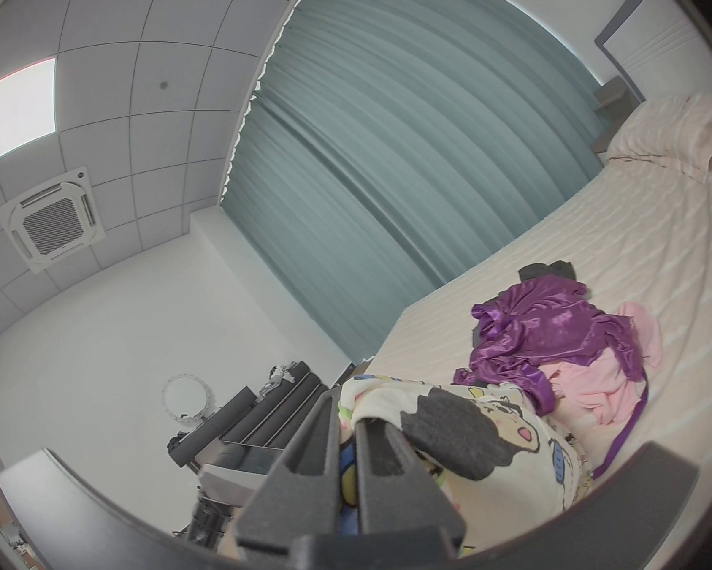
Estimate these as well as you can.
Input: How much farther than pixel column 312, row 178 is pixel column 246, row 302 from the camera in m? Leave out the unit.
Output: 0.67
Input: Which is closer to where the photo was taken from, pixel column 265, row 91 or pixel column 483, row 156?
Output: pixel column 483, row 156
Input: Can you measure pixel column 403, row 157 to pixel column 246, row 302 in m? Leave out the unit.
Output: 2.28
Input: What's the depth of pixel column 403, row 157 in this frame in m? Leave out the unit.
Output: 1.35
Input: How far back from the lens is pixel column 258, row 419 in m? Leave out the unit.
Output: 1.80
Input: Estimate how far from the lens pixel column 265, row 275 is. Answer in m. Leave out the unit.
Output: 2.60
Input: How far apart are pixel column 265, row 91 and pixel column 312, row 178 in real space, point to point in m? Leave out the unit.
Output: 1.05
